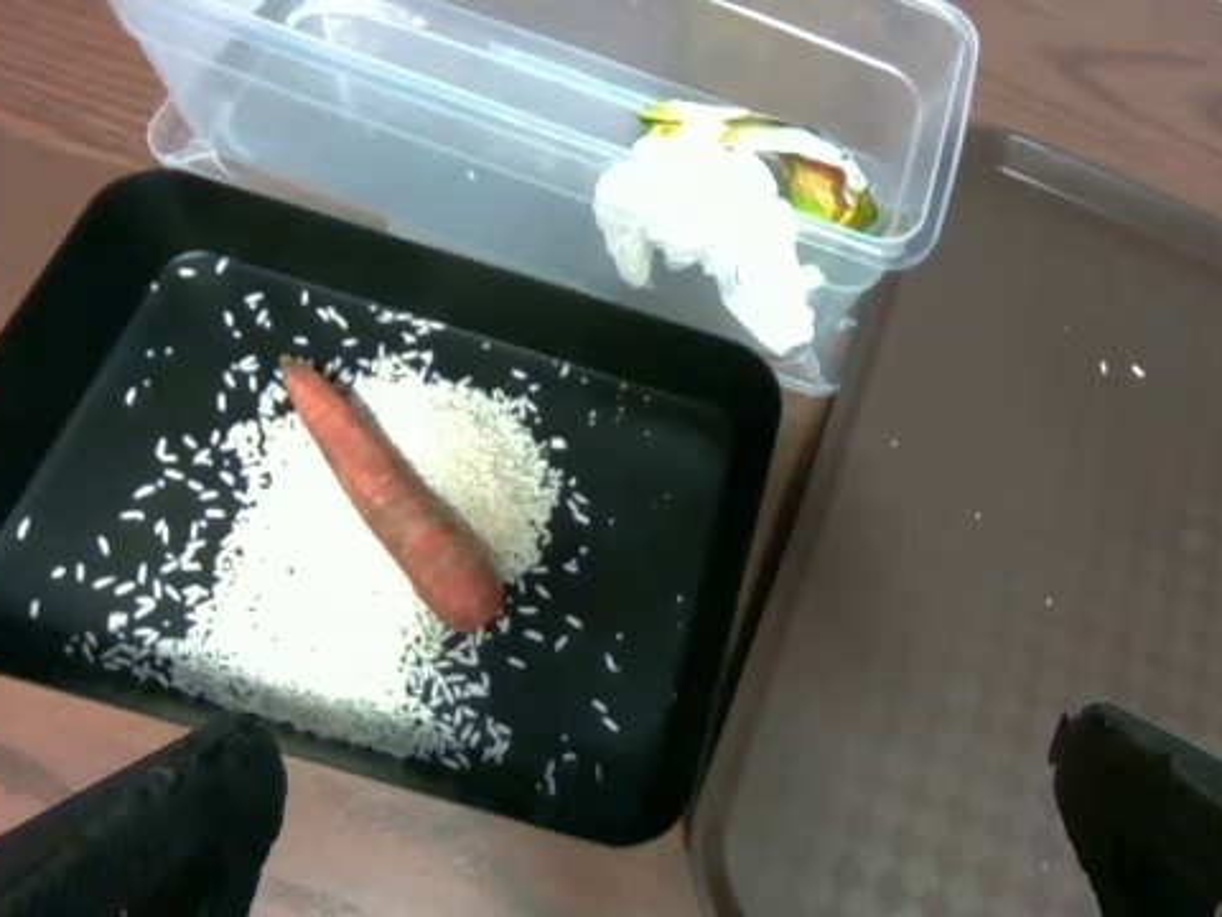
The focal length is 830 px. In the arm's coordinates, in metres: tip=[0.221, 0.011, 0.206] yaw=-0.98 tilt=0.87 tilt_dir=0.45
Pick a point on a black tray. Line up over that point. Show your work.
Black tray: pixel (26, 416)
Spot straight below the gripper: (553, 791)
Offset right in the image ≈ -0.199 m
Offset up in the image ≈ 0.123 m
Image right, in the arm's axes = (cos(yaw), sin(yaw)) = (cos(-0.98), sin(-0.98)) = (0.557, -0.830)
Image up, in the arm's axes = (-sin(yaw), cos(yaw)) = (0.830, 0.557)
Move = offset right × image right + offset up × image up = -0.199 × (0.557, -0.830) + 0.123 × (0.830, 0.557) = (-0.009, 0.234) m
Goal = tip + move = (0.221, 0.011) + (-0.009, 0.234) = (0.212, 0.245) m
Length of the move = √((-0.009)² + 0.234²) = 0.234 m
Lined up before the move (within 0.02 m)? 0.234 ≥ 0.02, so no
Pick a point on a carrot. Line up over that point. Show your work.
Carrot: pixel (439, 551)
Spot straight below the gripper: (553, 791)
Offset right in the image ≈ -0.046 m
Offset up in the image ≈ 0.077 m
Image right, in the arm's axes = (cos(yaw), sin(yaw)) = (cos(-0.98), sin(-0.98)) = (0.557, -0.830)
Image up, in the arm's axes = (-sin(yaw), cos(yaw)) = (0.830, 0.557)
Move = offset right × image right + offset up × image up = -0.046 × (0.557, -0.830) + 0.077 × (0.830, 0.557) = (0.038, 0.081) m
Goal = tip + move = (0.221, 0.011) + (0.038, 0.081) = (0.259, 0.092) m
Length of the move = √(0.038² + 0.081²) = 0.089 m
Lined up before the move (within 0.02 m)? 0.089 ≥ 0.02, so no
